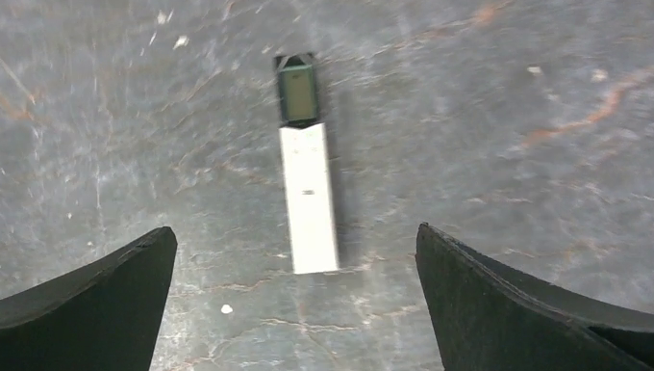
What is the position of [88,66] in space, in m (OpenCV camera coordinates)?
(-0.184, -0.091, 0.307)

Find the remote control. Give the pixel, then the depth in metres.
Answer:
(308, 188), 0.282 metres

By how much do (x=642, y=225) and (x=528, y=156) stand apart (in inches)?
3.73

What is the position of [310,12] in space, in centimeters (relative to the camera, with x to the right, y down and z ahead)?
(-1.3, -13.3, 31.9)

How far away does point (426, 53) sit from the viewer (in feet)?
1.05

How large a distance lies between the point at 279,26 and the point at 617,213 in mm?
286

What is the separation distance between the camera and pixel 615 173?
0.32 meters

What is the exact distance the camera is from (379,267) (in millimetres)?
303

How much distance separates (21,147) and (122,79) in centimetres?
9.3

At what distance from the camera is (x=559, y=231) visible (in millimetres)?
312

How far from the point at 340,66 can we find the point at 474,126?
10.9cm

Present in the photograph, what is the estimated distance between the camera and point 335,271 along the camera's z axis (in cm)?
30.2

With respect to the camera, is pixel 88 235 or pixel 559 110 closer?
pixel 88 235

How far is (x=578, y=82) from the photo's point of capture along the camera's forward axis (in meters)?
0.32

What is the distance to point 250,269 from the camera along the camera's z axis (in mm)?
299

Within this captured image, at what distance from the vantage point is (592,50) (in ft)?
1.07

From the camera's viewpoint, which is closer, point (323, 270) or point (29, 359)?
point (29, 359)

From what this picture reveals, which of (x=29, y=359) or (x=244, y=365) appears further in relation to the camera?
(x=244, y=365)
